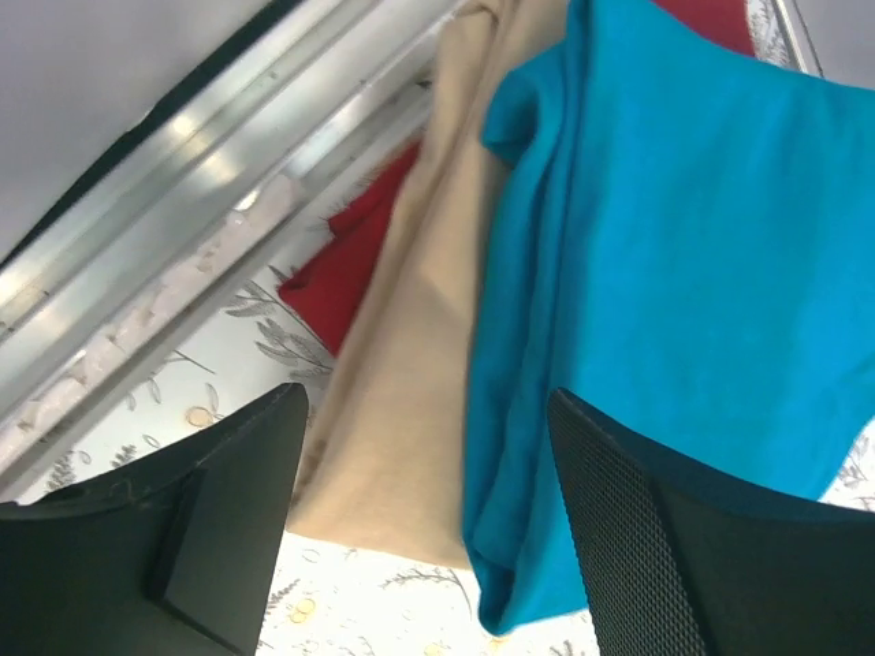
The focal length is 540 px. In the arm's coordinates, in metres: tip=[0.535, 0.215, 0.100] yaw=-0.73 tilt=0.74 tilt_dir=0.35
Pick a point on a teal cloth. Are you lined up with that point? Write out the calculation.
Teal cloth: pixel (681, 258)
Going straight down, the gripper lands at: (382, 364)
Offset right in the picture ≈ 0.107 m
Offset up in the picture ≈ 0.033 m
Picture right, in the arm's axes = (cos(yaw), sin(yaw)) = (cos(-0.73), sin(-0.73)) = (0.745, -0.667)
Picture up, in the arm's axes = (-sin(yaw), cos(yaw)) = (0.667, 0.745)
Move = offset right × picture right + offset up × picture up = 0.107 × (0.745, -0.667) + 0.033 × (0.667, 0.745) = (0.102, -0.047) m
Goal = tip + move = (0.535, 0.215) + (0.102, -0.047) = (0.637, 0.168) m
Length of the move = √(0.102² + (-0.047)²) = 0.112 m
Lined up (within 0.02 m)? 0.112 ≥ 0.02, so no
